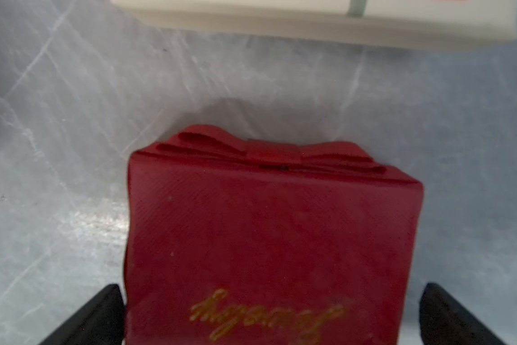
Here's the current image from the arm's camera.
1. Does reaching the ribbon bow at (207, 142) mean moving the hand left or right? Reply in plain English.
The lateral correction needed for the ribbon bow is to the left.
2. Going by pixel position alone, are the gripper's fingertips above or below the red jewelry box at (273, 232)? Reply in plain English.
In the camera image, the gripper's fingertips are below the red jewelry box at (273, 232).
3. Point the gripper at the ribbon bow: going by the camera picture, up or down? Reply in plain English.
In my own camera frame, to point at the ribbon bow I have to go up.
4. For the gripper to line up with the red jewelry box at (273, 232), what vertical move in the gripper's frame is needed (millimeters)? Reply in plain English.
The up/down offset of the red jewelry box at (273, 232) from the tool axis, in the gripper frame, is 24 millimeters up.
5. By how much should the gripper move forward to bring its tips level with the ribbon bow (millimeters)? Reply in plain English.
Along the gripper's pointing direction, the ribbon bow lies ahead of the fingertips by 19 millimeters.
